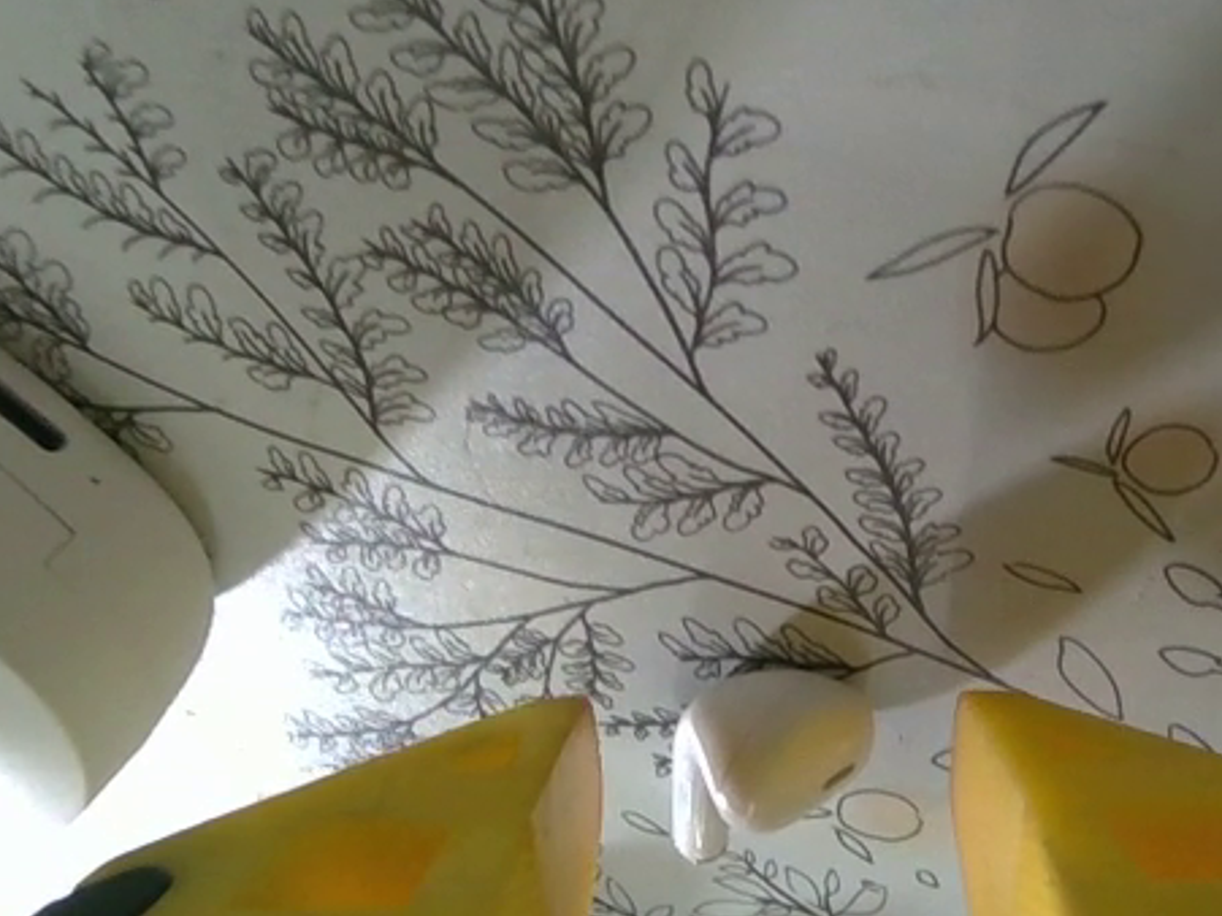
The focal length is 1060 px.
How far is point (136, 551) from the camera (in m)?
0.10
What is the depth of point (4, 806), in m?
0.09
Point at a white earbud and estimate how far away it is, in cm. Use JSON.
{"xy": [770, 741], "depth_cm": 9.7}
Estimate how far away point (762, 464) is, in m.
0.09
